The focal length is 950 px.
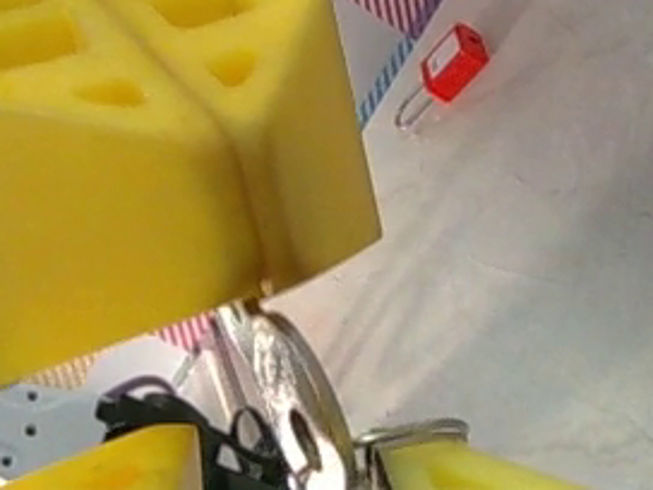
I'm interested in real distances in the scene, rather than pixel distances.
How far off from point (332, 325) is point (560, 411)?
243mm

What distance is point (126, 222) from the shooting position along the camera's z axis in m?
0.080

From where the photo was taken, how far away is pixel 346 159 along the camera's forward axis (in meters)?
0.096

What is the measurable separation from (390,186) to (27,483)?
0.620 m

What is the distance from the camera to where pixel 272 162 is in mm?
79

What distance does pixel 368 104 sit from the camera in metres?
0.831

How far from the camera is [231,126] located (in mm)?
78

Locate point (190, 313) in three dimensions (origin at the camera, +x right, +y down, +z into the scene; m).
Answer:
(-0.012, 0.006, 0.083)

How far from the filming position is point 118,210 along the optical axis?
0.080m

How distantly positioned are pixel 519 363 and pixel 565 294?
0.137 ft

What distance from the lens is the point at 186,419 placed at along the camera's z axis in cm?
54.3

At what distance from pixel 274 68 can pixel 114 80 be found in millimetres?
15

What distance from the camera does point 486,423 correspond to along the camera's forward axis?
493mm

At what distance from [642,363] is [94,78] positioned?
379 mm

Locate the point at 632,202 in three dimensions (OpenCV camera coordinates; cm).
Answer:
(14.8, -2.2, 46.9)

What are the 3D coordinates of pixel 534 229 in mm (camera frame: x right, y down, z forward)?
(112, -10, 525)

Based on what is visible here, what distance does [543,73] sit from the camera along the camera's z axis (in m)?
0.583

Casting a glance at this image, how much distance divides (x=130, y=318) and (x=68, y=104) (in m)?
0.020
